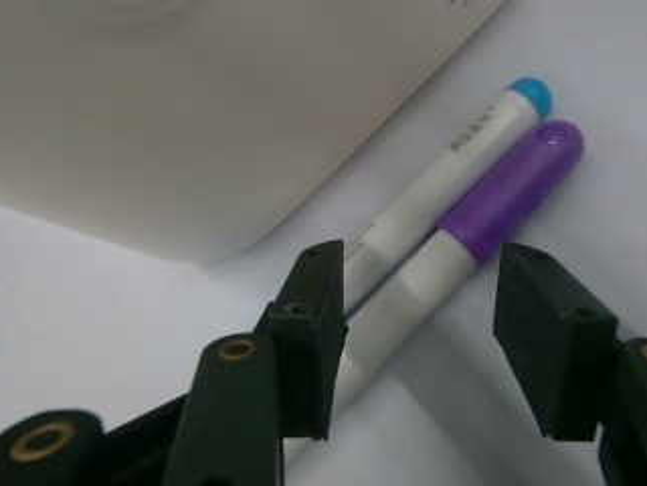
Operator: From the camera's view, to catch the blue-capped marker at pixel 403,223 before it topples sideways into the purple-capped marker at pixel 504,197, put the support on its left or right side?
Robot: right
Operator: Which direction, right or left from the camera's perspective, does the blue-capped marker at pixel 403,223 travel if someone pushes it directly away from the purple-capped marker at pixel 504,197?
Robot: left
